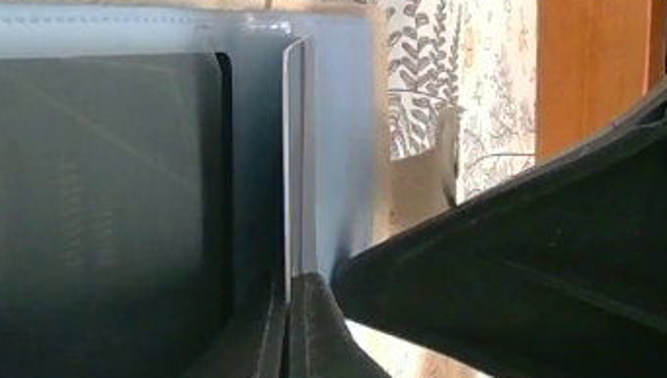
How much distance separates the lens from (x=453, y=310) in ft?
0.59

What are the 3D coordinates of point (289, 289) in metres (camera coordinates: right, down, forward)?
(-0.007, 0.016, 0.135)

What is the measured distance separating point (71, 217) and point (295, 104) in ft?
0.21

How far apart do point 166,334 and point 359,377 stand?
47 millimetres

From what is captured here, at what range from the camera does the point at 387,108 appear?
21.8 cm

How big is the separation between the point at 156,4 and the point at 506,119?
242 millimetres

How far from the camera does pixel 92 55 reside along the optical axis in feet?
0.37

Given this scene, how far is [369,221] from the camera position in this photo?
20.4cm

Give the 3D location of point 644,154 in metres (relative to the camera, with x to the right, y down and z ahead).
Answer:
(0.058, -0.006, 0.160)

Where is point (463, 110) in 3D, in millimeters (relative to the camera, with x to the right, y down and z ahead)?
(45, -27, 293)

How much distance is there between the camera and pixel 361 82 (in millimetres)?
197

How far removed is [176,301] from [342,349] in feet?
0.13

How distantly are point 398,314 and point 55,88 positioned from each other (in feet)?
0.33

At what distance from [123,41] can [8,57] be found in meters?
0.02

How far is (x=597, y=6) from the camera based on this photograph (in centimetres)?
37.4

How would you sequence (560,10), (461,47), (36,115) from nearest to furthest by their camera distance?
(36,115) < (461,47) < (560,10)

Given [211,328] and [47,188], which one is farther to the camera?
[211,328]

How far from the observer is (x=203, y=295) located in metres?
0.14

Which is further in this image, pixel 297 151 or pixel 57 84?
pixel 297 151

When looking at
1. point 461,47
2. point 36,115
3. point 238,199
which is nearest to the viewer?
point 36,115

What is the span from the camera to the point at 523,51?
1.203 ft

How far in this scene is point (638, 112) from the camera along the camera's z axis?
172mm

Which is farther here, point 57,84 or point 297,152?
point 297,152
